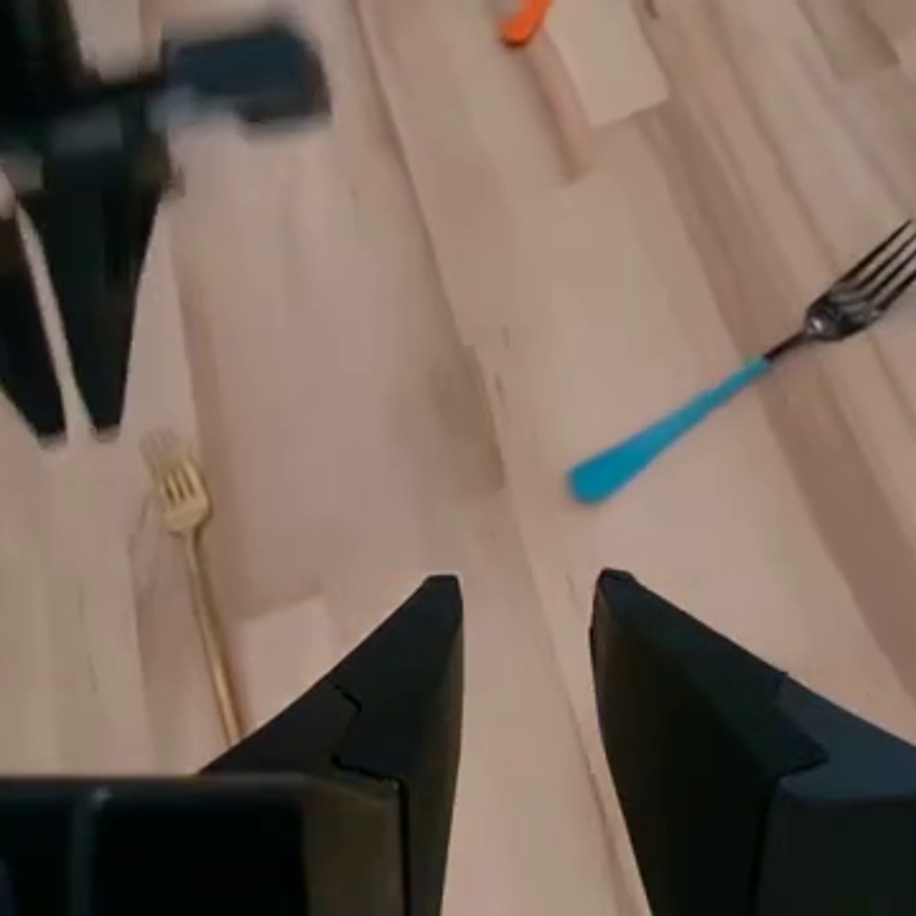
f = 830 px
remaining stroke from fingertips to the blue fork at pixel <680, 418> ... 23.4 centimeters
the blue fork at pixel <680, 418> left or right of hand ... right
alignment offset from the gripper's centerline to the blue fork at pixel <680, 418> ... 8.2 centimeters to the right / 4.9 centimeters down
